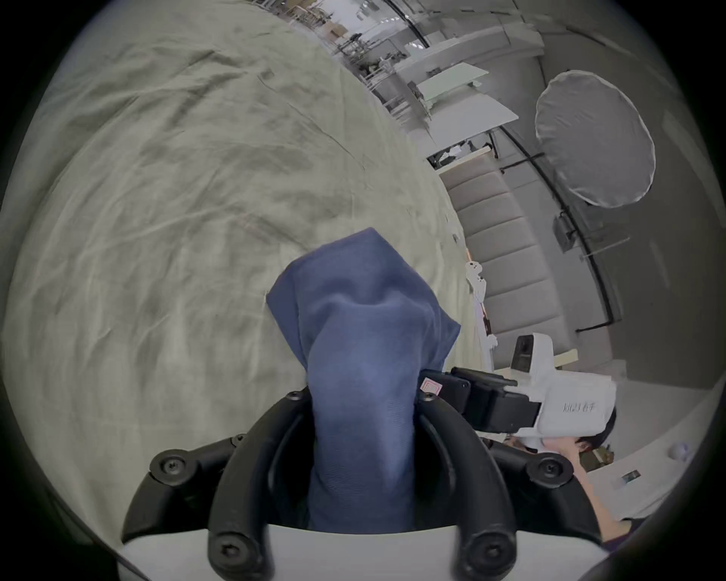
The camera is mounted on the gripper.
Question: the depth at the point at [393, 153]? In m, please. No need to be exact. Leave out the unit.
Answer: 0.41

Question: How far apart are the point at [380, 154] and the point at [393, 153] in real space, point to point? In m, please. No need to be exact. Leave out the unit.
Answer: 0.10

Question: Is the point at [191, 192] further back in the scene than the point at [380, 154]?
Answer: No

Question: For this image, determine the depth of the point at [270, 405]. In m, please. No need to be exact. Leave out the unit.
Answer: 0.08

Question: How far do you reckon the point at [213, 418] is from the point at [270, 405]? In m, please. No need to be exact. Leave out the unit.
Answer: 0.03

